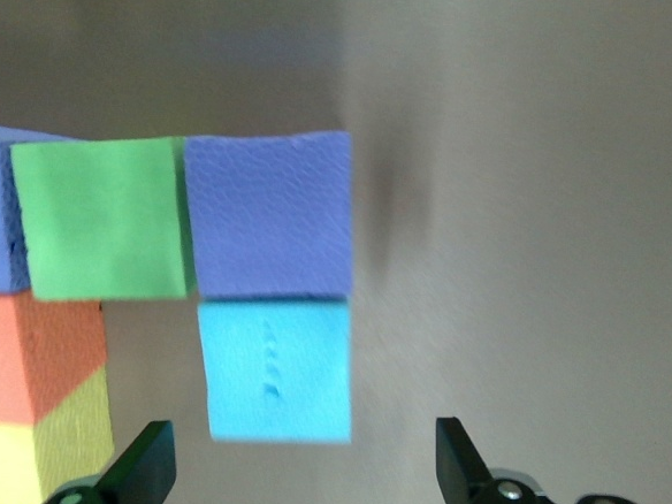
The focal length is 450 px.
- From the camera, how far is the spot at 253,404? Round it. Spell it out.
- Eighteen centimetres.
- From the camera, how far is the spot at 379,28? Round it. Spell it out.
- Twenty centimetres.
- From the camera, how far is the spot at 425,426? Round it. Spell it out.
- Twenty-five centimetres.
- From the camera, how far is the spot at 395,119? Round it. Spell it out.
- Twenty-one centimetres.
- From the camera, how far is the spot at 368,188? Round it. Spell it out.
- Twenty-two centimetres.
